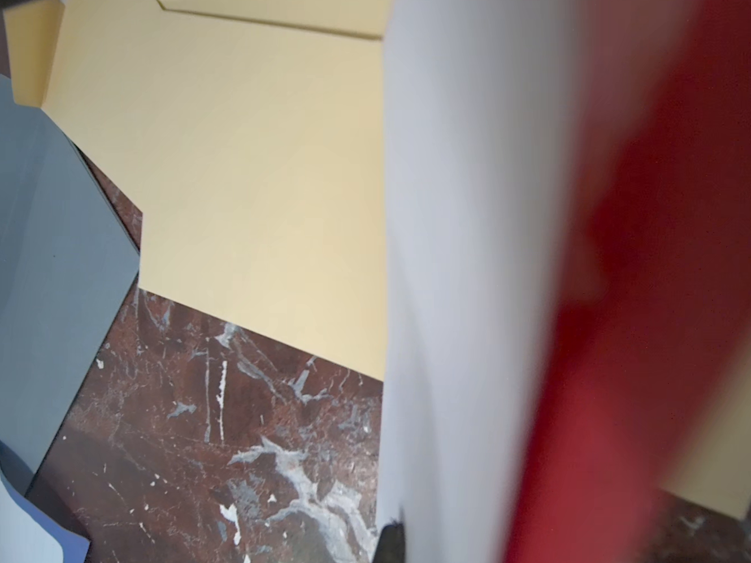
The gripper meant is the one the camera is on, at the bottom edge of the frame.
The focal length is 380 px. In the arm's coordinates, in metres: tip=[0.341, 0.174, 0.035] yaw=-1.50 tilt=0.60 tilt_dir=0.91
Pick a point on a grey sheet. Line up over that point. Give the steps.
Grey sheet: at (1, 238)
Spot straight below the gripper: (442, 493)
Gap right in the image ≈ -0.287 m
Gap up in the image ≈ 0.087 m
Image right, in the arm's axes = (cos(yaw), sin(yaw)) = (cos(-1.50), sin(-1.50)) = (0.071, -0.997)
Image up, in the arm's axes = (-sin(yaw), cos(yaw)) = (0.997, 0.071)
Move = gap right · image right + gap up · image up = -0.287 · (0.071, -0.997) + 0.087 · (0.997, 0.071) = (0.066, 0.292) m
New position = tip + move = (0.341, 0.174) + (0.066, 0.292) = (0.407, 0.466) m
Distance to move = √(0.066² + 0.292²) = 0.299 m
Lined up to begin with (within 0.02 m)? 0.299 ≥ 0.02, so no
